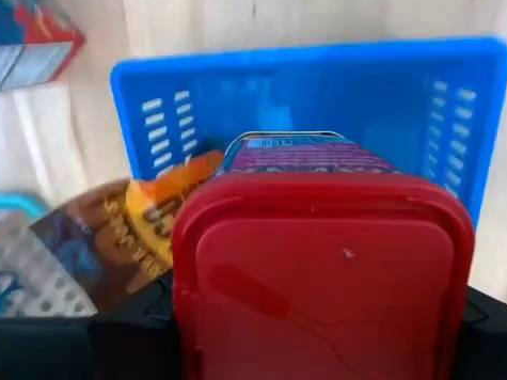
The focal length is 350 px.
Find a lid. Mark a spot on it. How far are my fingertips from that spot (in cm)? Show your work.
Where the fingertips would meet: at (293, 251), depth: about 11.0 cm
Lid: at (323, 257), depth: about 5.3 cm
Ahead = object depth - fingertip depth = 5.3 - 11.0 = -5.7 cm
Right of the fingertips: about -0.1 cm
Down from the fingertips: about -0.9 cm
Distance = sqrt(ahead^2 + right^2 + down^2) = sqrt((-5.7)^2 + (-0.1)^2 + (-0.9)^2) = 5.8 cm
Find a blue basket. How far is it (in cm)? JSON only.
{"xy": [406, 95], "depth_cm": 17.5}
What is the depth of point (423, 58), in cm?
11.9
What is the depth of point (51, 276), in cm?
11.9
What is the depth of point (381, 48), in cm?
12.0
